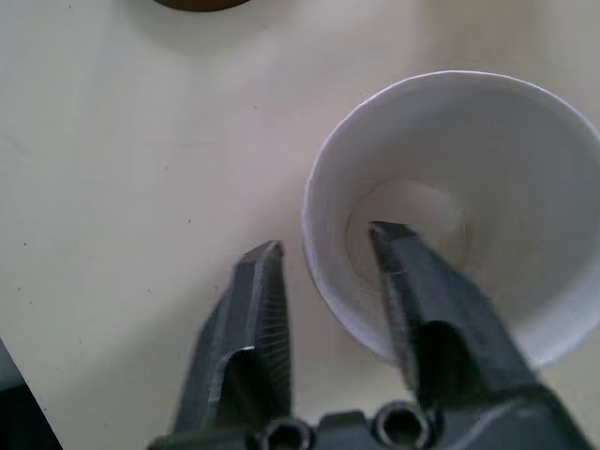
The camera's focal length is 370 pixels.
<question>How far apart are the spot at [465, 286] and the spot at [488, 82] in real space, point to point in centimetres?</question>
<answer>The distance from the spot at [465, 286] to the spot at [488, 82] is 5.2 cm.</answer>
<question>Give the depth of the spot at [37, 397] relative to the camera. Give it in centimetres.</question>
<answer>The z-distance from the camera to the spot at [37, 397] is 16.1 cm.</answer>
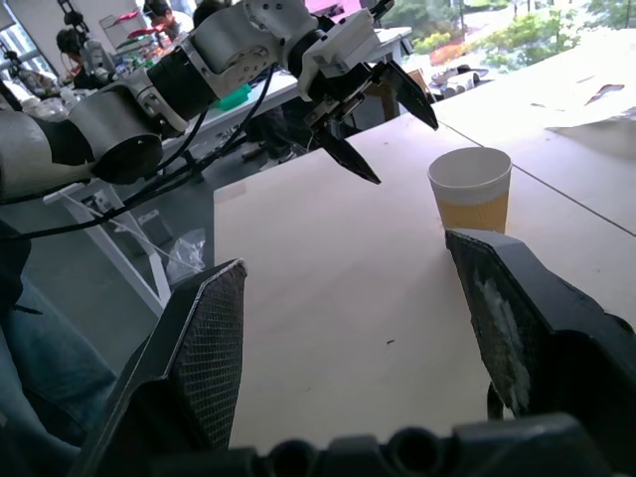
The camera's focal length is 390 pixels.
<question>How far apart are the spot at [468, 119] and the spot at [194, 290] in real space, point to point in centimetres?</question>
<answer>The distance from the spot at [468, 119] to the spot at [194, 290] is 66.4 cm.</answer>
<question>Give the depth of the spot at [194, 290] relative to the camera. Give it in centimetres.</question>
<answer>The z-distance from the camera to the spot at [194, 290] is 7.7 cm.</answer>
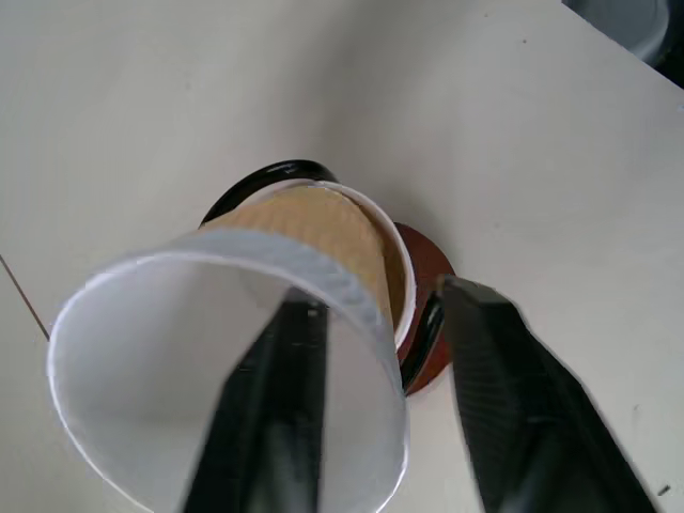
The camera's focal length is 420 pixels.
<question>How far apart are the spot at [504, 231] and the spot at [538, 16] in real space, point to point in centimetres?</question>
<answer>The distance from the spot at [504, 231] to the spot at [538, 16] is 13.2 cm.</answer>
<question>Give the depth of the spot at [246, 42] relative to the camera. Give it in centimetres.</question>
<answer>The z-distance from the camera to the spot at [246, 42] is 28.1 cm.</answer>
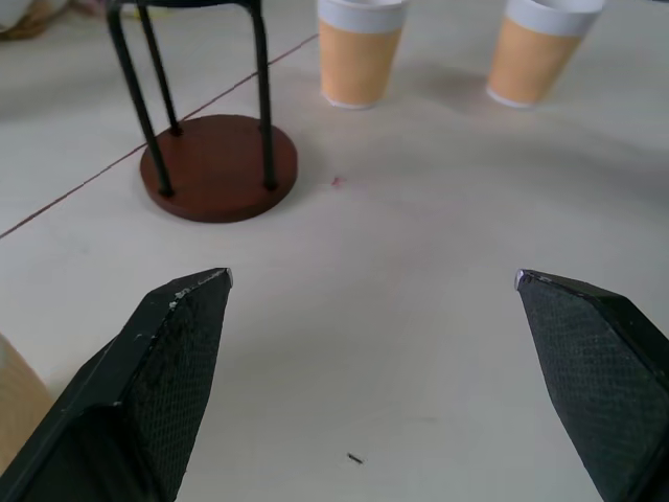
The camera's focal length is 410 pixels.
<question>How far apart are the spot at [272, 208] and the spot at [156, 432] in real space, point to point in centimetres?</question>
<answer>The distance from the spot at [272, 208] to the spot at [156, 432] is 20.9 cm.</answer>
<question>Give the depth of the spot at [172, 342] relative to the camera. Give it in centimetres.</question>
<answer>The z-distance from the camera to the spot at [172, 342] is 6.9 cm.</answer>
